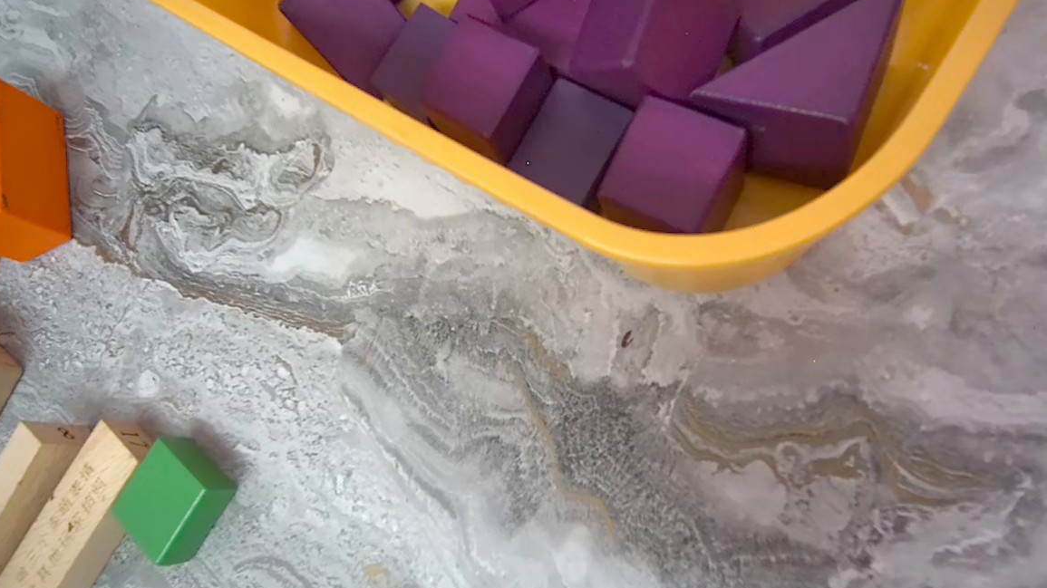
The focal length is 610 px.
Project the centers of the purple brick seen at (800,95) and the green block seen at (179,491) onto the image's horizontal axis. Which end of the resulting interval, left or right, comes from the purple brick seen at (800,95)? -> right
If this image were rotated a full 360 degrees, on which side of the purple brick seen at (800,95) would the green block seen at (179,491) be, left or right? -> left
